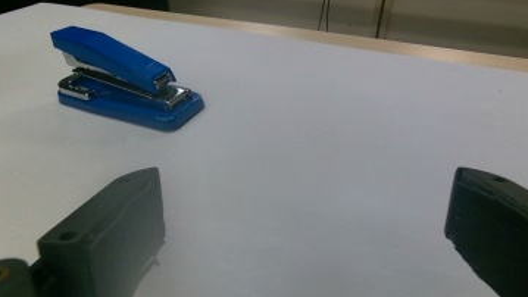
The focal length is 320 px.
Set the gripper width for the blue stapler: how wide is it? Tell me briefly.
The estimated width of the blue stapler is 5.7cm.

Give the depth of the blue stapler relative to the camera. Tell me briefly.
The distance from the camera to the blue stapler is 26.4cm.

